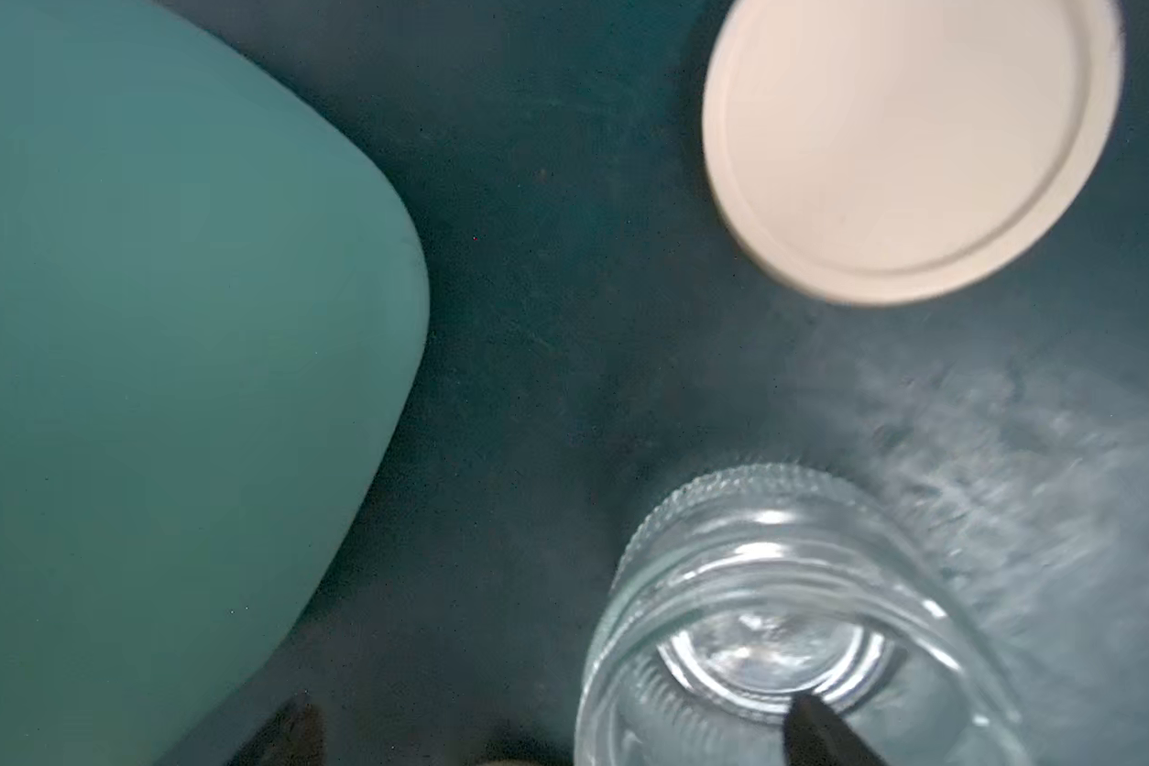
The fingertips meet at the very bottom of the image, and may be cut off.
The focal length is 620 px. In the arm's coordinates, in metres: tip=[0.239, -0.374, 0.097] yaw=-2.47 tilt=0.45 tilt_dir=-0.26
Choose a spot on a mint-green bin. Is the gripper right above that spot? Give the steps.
Mint-green bin: pixel (136, 446)
Going straight down, the gripper lands at: (629, 556)
Gap right in the picture: about -0.059 m
Gap up in the picture: about 0.043 m
Picture right, in the arm's axes = (cos(yaw), sin(yaw)) = (cos(-2.47), sin(-2.47)) = (-0.783, -0.622)
Picture up, in the arm's axes = (-sin(yaw), cos(yaw)) = (0.622, -0.783)
Move = gap right * picture right + gap up * picture up = -0.059 * (-0.783, -0.622) + 0.043 * (0.622, -0.783) = (0.073, 0.003) m
Goal = tip + move = (0.239, -0.374) + (0.073, 0.003) = (0.312, -0.371) m
Length of the move = sqrt(0.073^2 + 0.003^2) = 0.073 m
Lined up (within 0.02 m)? 0.073 >= 0.02, so no
